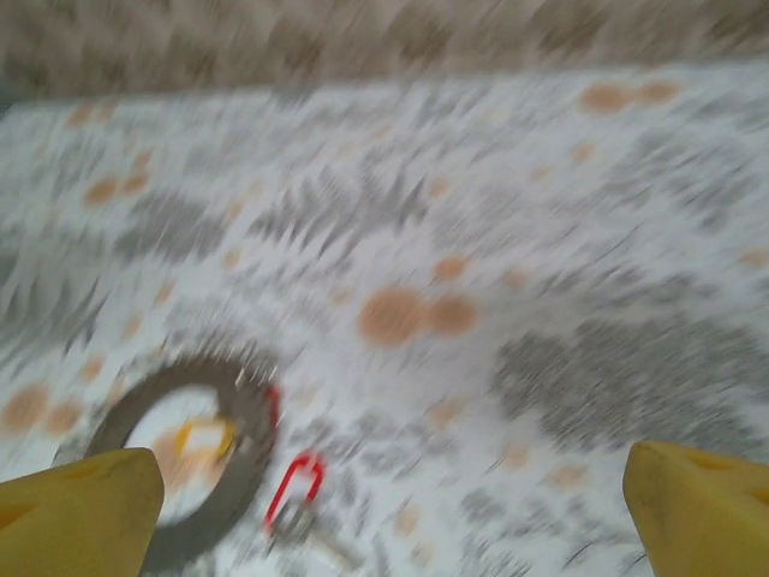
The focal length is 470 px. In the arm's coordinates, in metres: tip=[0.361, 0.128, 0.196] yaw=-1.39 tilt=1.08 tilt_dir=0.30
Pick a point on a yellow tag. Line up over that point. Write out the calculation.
Yellow tag: at (204, 439)
Where the gripper would land: (473, 560)
Gap right in the picture ≈ -0.166 m
Gap up in the picture ≈ 0.076 m
Picture right, in the arm's axes = (cos(yaw), sin(yaw)) = (cos(-1.39), sin(-1.39)) = (0.180, -0.984)
Picture up, in the arm's axes = (-sin(yaw), cos(yaw)) = (0.984, 0.180)
Move = gap right · picture right + gap up · picture up = -0.166 · (0.180, -0.984) + 0.076 · (0.984, 0.180) = (0.045, 0.177) m
Goal = tip + move = (0.361, 0.128) + (0.045, 0.177) = (0.406, 0.305) m
Length of the move = √(0.045² + 0.177²) = 0.183 m
Lined up already (within 0.02 m)? 0.183 ≥ 0.02, so no
